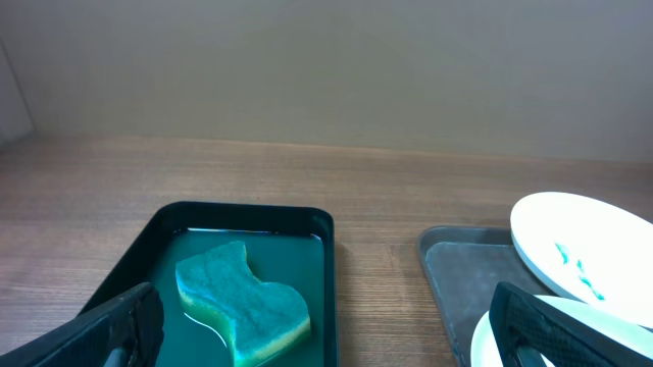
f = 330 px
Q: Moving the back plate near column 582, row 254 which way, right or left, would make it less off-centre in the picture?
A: Left
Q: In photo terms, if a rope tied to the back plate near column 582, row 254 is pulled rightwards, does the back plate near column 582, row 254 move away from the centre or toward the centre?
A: Away from the centre
